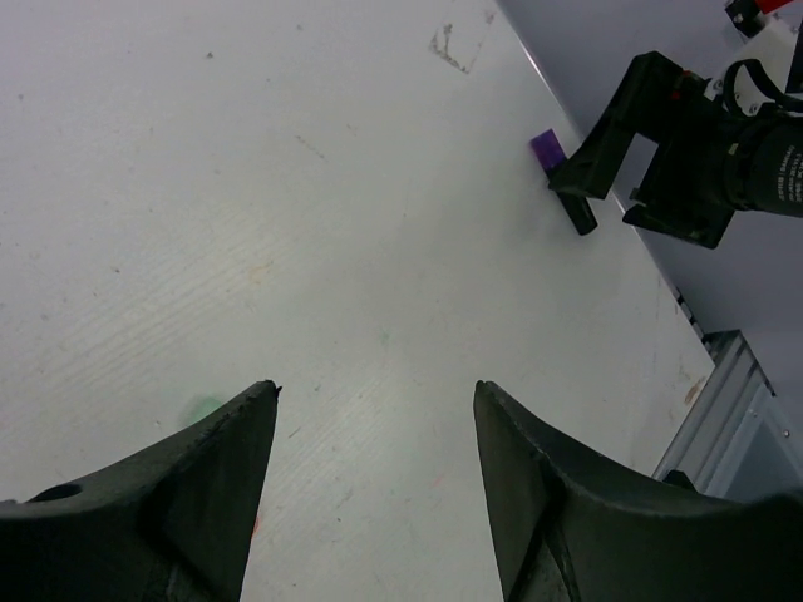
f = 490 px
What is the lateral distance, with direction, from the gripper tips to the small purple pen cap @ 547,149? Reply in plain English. 140 millimetres to the right, more or less.
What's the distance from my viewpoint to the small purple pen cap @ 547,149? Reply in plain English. That's 457 millimetres.
